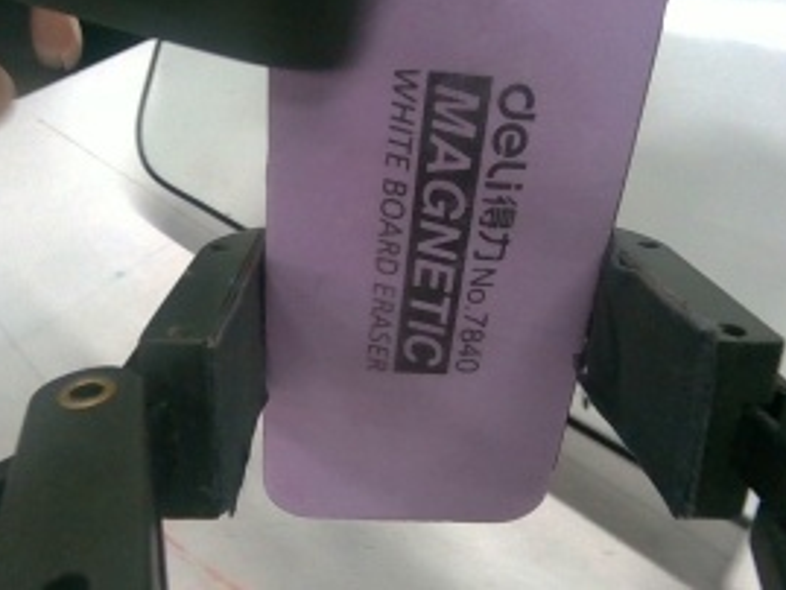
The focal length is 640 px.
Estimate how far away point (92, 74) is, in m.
0.471
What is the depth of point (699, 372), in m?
0.071
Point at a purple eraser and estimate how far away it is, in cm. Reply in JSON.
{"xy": [451, 147], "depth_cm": 8.8}
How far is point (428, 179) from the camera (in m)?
0.089
